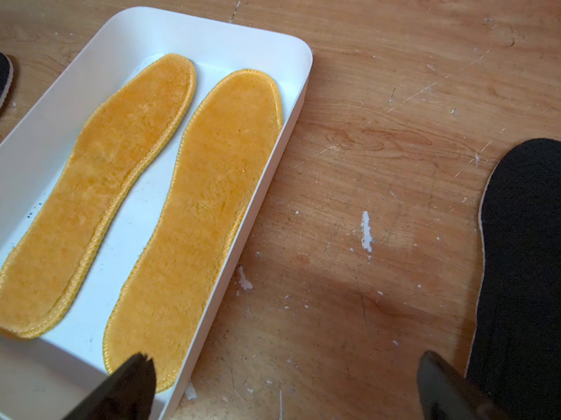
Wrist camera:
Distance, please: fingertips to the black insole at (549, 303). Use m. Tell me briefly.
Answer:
roughly 0.18 meters
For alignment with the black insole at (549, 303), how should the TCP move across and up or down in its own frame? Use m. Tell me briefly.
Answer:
It's 0.16 meters to the right and 0.04 meters down.
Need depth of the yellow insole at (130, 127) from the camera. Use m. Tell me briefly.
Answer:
The camera is 0.24 meters from the yellow insole at (130, 127).
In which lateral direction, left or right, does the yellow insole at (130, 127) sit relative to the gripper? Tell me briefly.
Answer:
Going by the photo, left.
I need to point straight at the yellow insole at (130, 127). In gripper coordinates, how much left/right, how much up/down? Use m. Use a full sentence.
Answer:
The gripper should go 0.13 meters to the left and 0.03 meters up.
